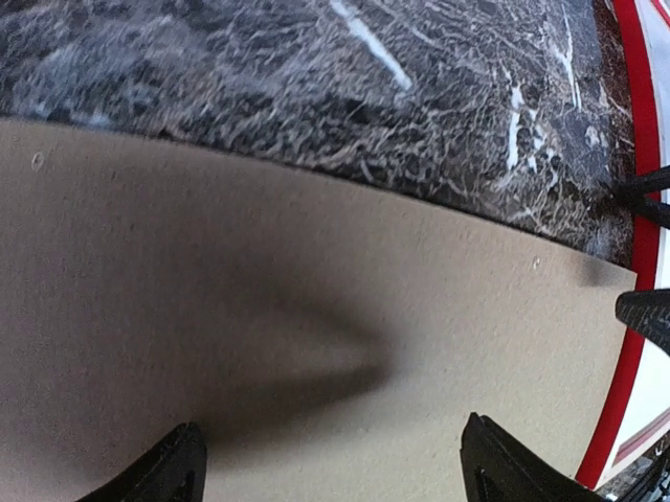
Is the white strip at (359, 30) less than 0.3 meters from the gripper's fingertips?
yep
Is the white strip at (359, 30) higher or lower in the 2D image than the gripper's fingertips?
higher
